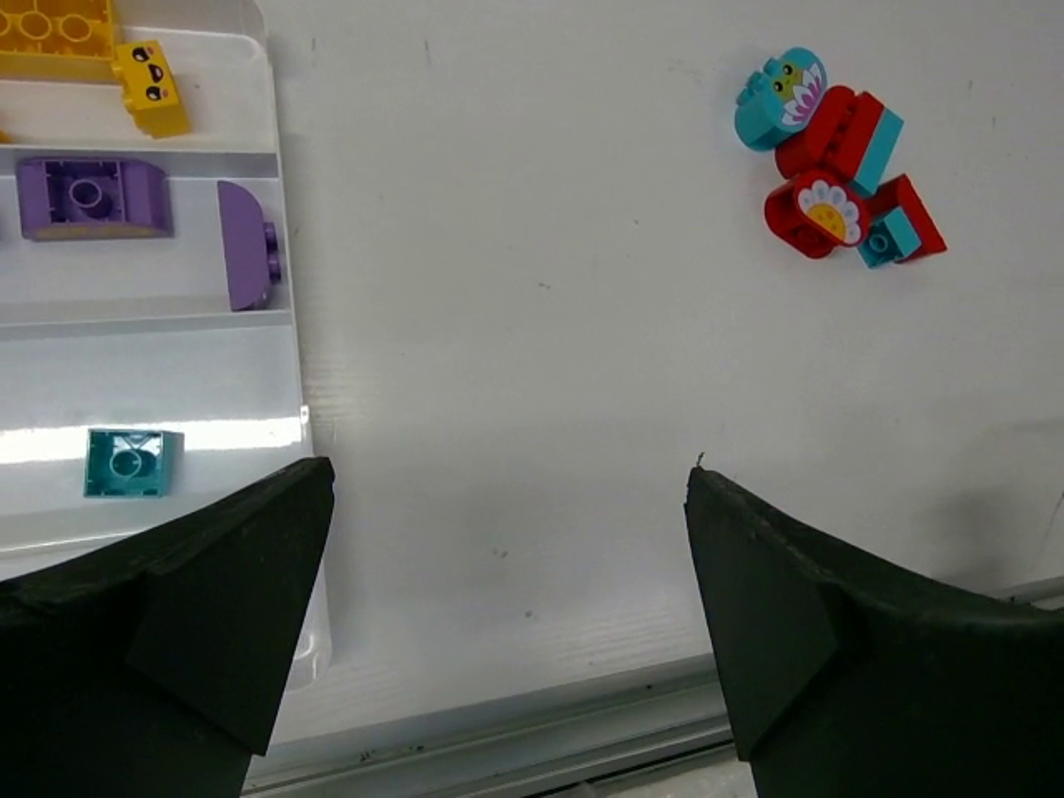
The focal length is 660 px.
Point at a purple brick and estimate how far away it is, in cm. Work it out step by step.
Pixel: (72, 198)
Endpoints: (94, 158), (94, 238)
Span in the image = 238 − 158 = 80 px
Actual span ≈ 3.6 cm
Depth = focal length × actual span ÷ span in the image = 660 × 3.6 ÷ 80 = 29.7 cm
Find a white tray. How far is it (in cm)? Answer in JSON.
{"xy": [120, 331], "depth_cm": 31.7}
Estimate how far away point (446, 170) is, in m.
0.381
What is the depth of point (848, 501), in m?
0.457
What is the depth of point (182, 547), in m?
0.091
